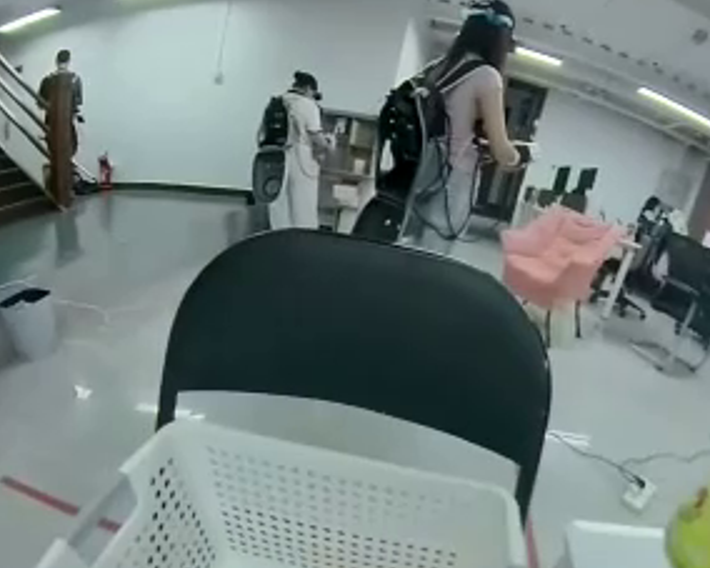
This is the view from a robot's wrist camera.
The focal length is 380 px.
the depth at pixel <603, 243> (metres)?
Pixel <603, 243> appears at a camera distance of 2.25 m.

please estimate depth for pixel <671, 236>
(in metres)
In camera coordinates, pixel <671, 236> has a depth of 2.26 m.

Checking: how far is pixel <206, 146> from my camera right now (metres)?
Looking through the camera, pixel <206, 146> is about 4.47 m away.

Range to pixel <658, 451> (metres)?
From the viewpoint of this photo, pixel <658, 451> is 1.19 m away.

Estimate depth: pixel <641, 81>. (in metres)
In camera coordinates, pixel <641, 81> has a depth of 3.74 m.

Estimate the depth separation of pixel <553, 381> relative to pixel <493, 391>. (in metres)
From the viewpoint, pixel <553, 381> is farther than pixel <493, 391> by approximately 1.38 m.

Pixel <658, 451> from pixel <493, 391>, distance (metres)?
Going straight from pixel <658, 451> to pixel <493, 391> covers 1.55 m.

